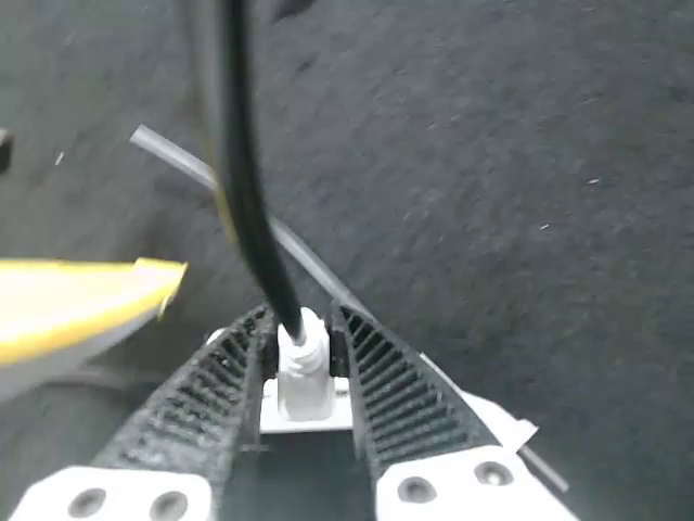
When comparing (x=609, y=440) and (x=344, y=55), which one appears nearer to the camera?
(x=609, y=440)

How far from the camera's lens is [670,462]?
0.139 m

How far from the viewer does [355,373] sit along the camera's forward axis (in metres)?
0.104

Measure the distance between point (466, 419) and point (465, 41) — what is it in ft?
0.539

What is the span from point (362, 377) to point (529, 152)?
0.388 feet

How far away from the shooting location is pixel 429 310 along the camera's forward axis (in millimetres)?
166

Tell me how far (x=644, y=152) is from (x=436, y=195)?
0.072 meters

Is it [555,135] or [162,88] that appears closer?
[555,135]

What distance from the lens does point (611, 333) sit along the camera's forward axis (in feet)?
0.503

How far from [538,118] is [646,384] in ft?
0.321

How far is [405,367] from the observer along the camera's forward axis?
105mm

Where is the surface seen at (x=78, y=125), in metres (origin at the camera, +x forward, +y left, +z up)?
(0.227, 0.120, 0.058)

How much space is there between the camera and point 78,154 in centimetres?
22.1

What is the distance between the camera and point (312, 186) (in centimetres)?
19.2

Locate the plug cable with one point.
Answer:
(244, 163)

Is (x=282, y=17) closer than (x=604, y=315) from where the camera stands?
No

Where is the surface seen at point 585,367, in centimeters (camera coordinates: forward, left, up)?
(15.1, -7.5, -3.5)

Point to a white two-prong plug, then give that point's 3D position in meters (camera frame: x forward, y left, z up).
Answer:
(301,380), at (0.122, 0.010, -0.032)

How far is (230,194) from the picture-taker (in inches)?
2.62
